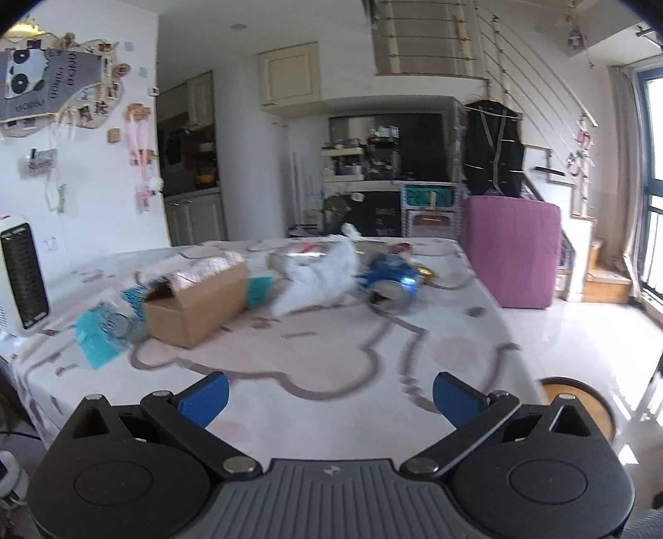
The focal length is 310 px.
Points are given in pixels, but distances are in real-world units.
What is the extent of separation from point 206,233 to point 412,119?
6.605 feet

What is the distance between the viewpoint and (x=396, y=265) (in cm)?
38.9

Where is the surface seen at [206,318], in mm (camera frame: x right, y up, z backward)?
(-147, -19, -347)

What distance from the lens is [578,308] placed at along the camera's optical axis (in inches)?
72.07

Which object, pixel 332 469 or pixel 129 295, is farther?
pixel 129 295

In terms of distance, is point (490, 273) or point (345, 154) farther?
point (345, 154)

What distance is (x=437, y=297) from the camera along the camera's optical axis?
415 mm

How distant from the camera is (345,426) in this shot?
214 millimetres

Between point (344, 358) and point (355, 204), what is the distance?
2.102m

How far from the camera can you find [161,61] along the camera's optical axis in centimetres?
149.2

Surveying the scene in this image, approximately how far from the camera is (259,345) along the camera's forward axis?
33.1cm

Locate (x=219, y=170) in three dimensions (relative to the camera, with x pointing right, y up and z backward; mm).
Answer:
(-919, 1085, -2277)

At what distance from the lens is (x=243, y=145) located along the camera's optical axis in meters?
2.137

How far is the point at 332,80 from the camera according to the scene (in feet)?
5.800

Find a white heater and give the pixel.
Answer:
(21, 274)

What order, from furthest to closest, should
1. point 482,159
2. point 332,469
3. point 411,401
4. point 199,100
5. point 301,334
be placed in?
point 199,100
point 482,159
point 301,334
point 411,401
point 332,469

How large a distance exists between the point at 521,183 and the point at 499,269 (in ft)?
2.079

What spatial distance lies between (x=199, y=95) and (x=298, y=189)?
4.197 feet
